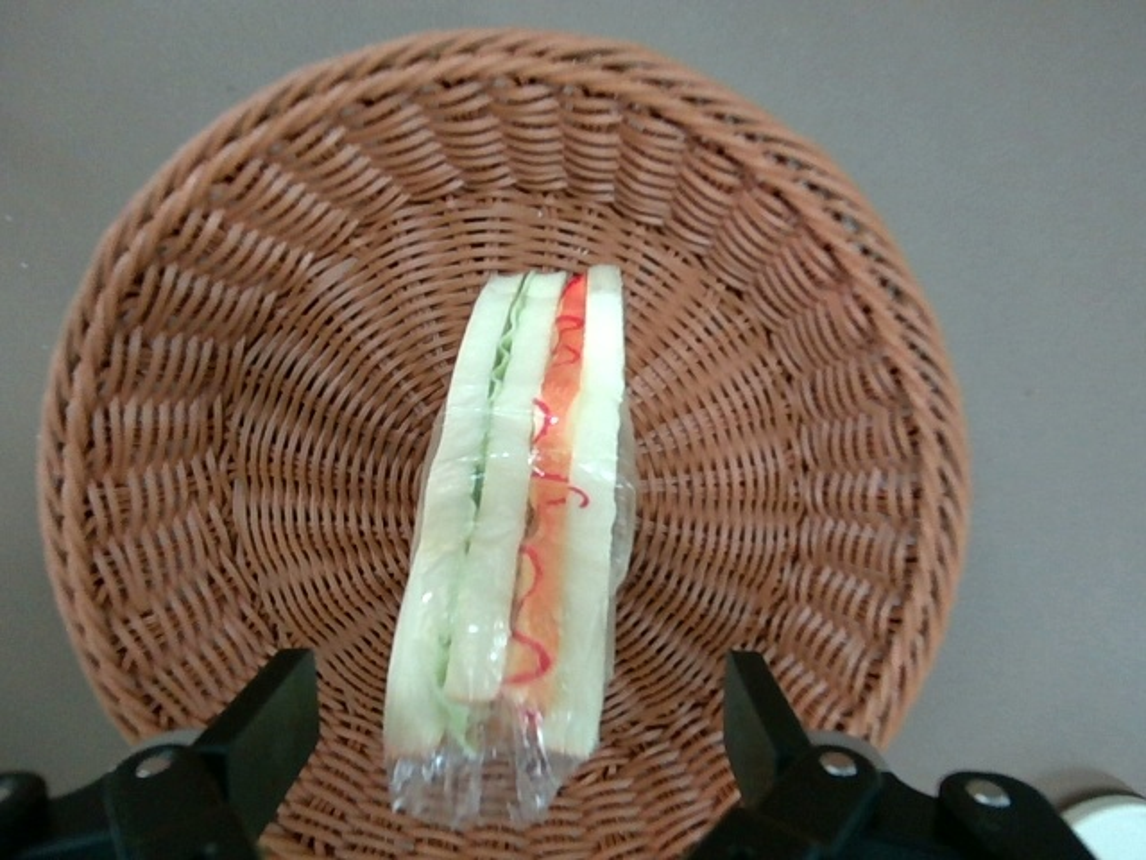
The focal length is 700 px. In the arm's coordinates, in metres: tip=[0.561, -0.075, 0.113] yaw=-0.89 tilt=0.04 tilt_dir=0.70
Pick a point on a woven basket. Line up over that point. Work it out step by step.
Woven basket: at (217, 412)
Spot straight below the gripper: (526, 661)
Offset right in the picture ≈ -0.120 m
Offset up in the picture ≈ 0.052 m
Picture right, in the arm's axes = (cos(yaw), sin(yaw)) = (cos(-0.89), sin(-0.89)) = (0.629, -0.777)
Picture up, in the arm's axes = (-sin(yaw), cos(yaw)) = (0.777, 0.629)
Move = offset right · picture right + offset up · picture up = -0.120 · (0.629, -0.777) + 0.052 · (0.777, 0.629) = (-0.035, 0.126) m
Target = tip + move = (0.561, -0.075) + (-0.035, 0.126) = (0.526, 0.051) m
Length of the move = √((-0.035)² + 0.126²) = 0.131 m
Lined up before the move (within 0.02 m)? 0.131 ≥ 0.02, so no
